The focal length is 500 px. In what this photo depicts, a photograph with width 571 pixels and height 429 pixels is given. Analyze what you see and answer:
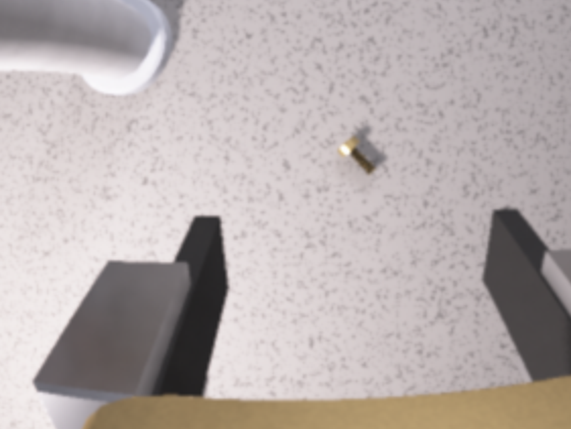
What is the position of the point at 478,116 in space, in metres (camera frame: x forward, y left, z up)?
(0.389, -0.161, 0.080)

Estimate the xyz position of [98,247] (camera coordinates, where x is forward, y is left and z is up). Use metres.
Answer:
(0.450, 0.176, -0.033)

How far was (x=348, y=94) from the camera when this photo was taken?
15.74 inches

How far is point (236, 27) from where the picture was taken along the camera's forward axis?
40.2 centimetres

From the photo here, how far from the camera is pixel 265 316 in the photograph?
44.0 centimetres

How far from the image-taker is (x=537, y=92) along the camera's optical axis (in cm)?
37.9

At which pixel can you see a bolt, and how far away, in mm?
[356, 155], 395 mm

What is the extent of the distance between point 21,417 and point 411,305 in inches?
17.99

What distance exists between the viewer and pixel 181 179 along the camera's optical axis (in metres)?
0.429

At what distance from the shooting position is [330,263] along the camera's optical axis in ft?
1.394

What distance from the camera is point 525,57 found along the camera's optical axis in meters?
0.376

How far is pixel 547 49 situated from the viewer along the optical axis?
37.2cm
